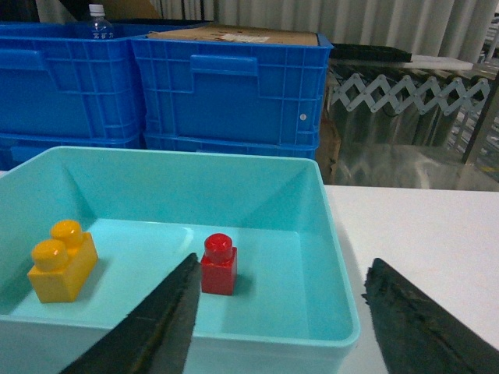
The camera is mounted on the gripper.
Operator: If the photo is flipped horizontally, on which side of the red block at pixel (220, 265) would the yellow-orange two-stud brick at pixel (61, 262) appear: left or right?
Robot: right
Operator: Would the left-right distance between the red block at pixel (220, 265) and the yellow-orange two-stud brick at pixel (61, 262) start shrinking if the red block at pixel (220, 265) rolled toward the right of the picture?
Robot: no
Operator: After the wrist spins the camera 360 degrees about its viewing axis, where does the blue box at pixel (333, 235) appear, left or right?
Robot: right
